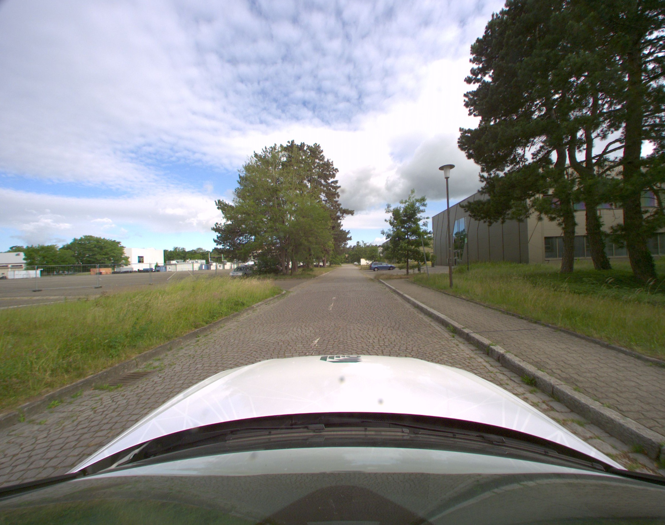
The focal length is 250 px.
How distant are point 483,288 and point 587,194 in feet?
16.0

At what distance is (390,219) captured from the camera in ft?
79.9

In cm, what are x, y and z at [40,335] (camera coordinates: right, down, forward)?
(-596, 148, 501)

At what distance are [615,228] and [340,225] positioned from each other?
192 feet

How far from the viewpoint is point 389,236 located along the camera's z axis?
72.9ft

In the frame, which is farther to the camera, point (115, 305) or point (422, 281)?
point (422, 281)

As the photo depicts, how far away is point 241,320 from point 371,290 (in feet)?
25.1

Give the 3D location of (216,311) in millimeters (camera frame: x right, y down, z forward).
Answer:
(-3514, 1434, 7234)

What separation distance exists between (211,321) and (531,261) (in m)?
28.0

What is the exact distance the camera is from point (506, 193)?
11824mm

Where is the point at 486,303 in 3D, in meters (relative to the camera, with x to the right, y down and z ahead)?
(4.41, 1.24, 7.33)

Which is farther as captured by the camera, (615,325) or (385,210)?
(385,210)

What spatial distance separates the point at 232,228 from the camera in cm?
2851

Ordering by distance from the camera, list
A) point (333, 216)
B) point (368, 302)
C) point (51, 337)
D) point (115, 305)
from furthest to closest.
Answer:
point (333, 216)
point (368, 302)
point (115, 305)
point (51, 337)

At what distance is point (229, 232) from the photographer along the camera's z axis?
3202 centimetres

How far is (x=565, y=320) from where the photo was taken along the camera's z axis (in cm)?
491

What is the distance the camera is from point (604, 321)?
4515mm

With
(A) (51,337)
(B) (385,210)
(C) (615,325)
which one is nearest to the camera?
(C) (615,325)

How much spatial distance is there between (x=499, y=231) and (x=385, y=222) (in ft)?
48.7

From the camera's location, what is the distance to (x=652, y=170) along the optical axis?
7808 mm

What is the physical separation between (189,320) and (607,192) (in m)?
13.2

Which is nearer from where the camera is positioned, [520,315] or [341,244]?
[520,315]

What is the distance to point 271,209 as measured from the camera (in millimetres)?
26179
